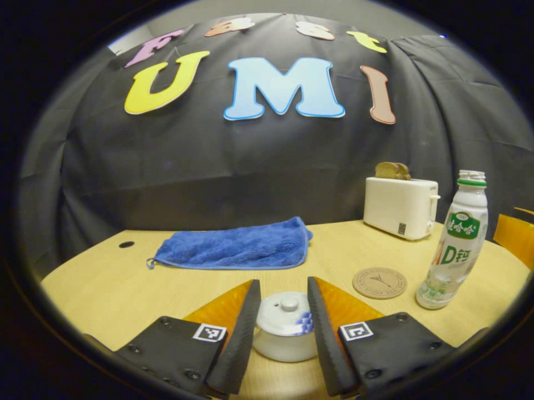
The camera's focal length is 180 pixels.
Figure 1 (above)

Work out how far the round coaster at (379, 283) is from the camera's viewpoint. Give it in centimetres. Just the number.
21.1

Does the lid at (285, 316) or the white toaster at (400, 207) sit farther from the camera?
white toaster

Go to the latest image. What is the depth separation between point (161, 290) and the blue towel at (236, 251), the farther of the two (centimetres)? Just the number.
12.2

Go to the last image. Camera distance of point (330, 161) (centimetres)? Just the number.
51.7

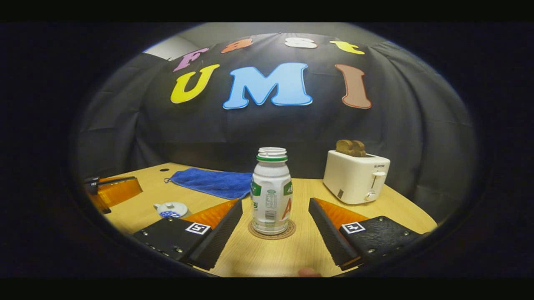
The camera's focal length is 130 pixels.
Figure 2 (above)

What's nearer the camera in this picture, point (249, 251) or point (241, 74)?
point (249, 251)

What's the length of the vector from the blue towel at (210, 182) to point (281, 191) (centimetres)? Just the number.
32.6

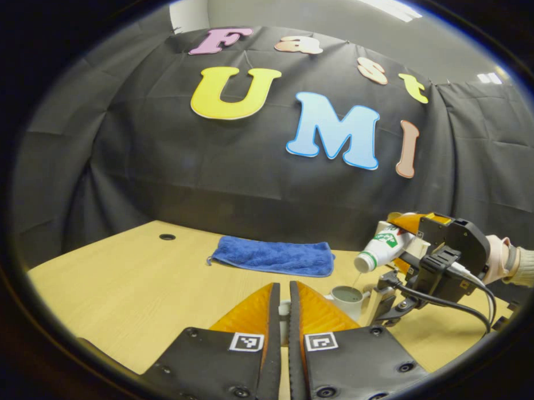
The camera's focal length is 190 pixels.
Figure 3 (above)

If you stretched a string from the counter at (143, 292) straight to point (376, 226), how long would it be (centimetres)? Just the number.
82.6

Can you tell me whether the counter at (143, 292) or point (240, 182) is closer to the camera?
counter at (143, 292)

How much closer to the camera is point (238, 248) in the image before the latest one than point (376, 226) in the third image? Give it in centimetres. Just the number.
51.4

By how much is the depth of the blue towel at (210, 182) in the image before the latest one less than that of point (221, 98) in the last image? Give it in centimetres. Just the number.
18.0

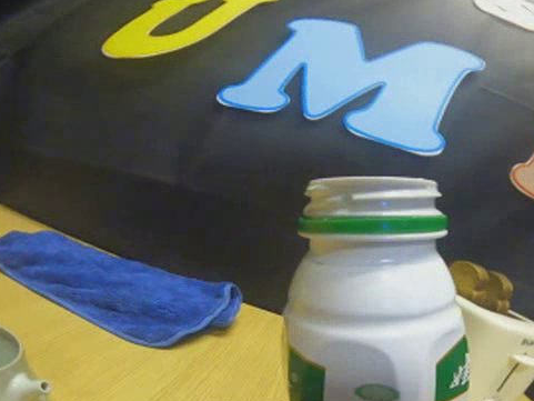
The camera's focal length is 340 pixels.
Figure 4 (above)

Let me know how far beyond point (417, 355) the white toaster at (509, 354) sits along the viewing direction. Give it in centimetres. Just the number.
18.0

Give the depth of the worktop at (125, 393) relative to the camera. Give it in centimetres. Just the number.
23.4

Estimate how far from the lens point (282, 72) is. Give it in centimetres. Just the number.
51.0

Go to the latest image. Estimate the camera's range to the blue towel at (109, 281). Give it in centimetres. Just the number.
40.6

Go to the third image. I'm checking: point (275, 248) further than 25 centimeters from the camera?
yes

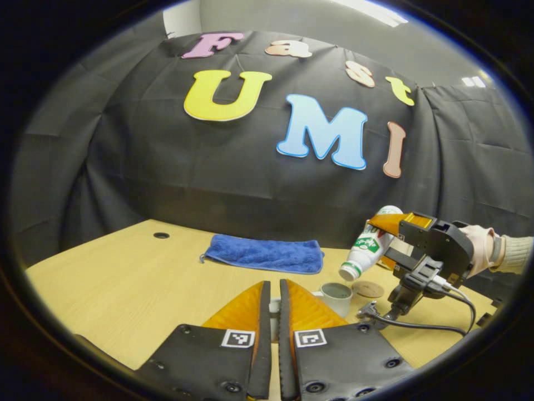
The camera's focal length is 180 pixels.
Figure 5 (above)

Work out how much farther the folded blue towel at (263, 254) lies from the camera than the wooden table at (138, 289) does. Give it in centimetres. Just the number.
26.5

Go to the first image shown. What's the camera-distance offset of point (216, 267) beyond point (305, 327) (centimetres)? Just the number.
22.4

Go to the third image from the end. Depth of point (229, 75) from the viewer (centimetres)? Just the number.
58.4

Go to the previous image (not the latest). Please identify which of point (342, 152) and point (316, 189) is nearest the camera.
point (316, 189)

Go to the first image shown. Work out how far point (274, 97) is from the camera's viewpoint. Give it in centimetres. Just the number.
48.1

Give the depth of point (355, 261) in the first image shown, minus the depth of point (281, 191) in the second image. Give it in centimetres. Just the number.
12.8

